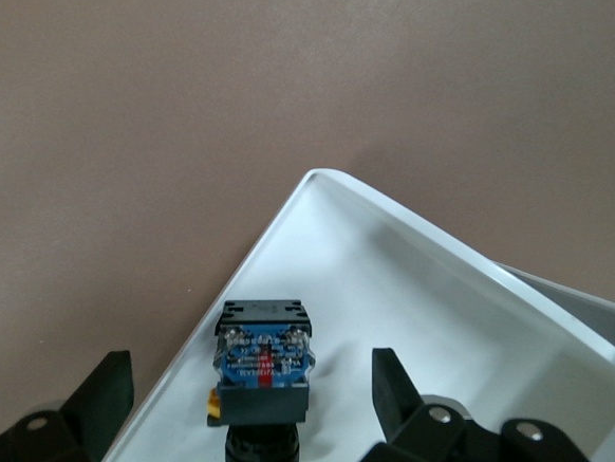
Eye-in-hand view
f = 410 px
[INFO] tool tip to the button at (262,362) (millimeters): 21
